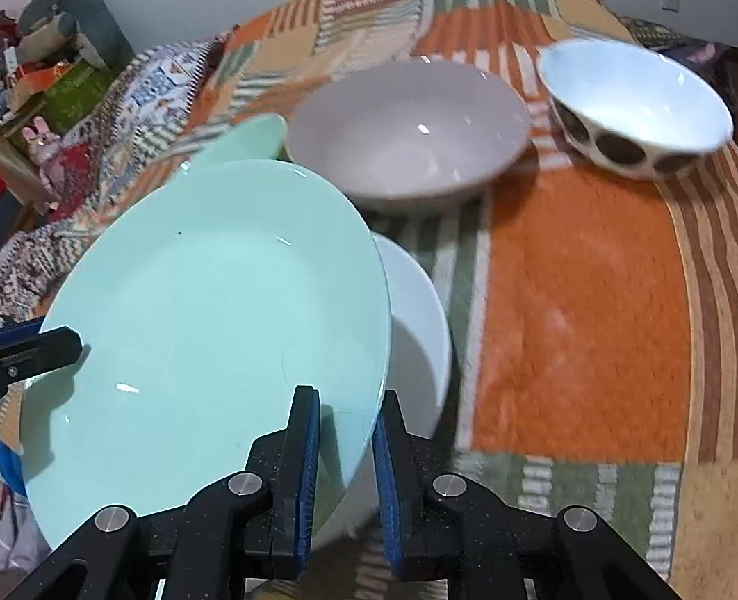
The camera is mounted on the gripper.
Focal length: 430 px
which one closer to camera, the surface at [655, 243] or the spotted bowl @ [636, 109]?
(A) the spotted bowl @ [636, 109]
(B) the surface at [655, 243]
(B) the surface at [655, 243]

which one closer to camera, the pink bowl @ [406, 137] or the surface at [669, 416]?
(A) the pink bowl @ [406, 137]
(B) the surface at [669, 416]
(B) the surface at [669, 416]

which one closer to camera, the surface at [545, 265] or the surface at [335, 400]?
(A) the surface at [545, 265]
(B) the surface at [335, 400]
(B) the surface at [335, 400]

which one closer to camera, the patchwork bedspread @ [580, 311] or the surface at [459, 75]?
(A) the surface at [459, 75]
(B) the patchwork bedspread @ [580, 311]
(B) the patchwork bedspread @ [580, 311]

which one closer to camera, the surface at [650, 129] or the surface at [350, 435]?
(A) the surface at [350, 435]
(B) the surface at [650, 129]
(A) the surface at [350, 435]

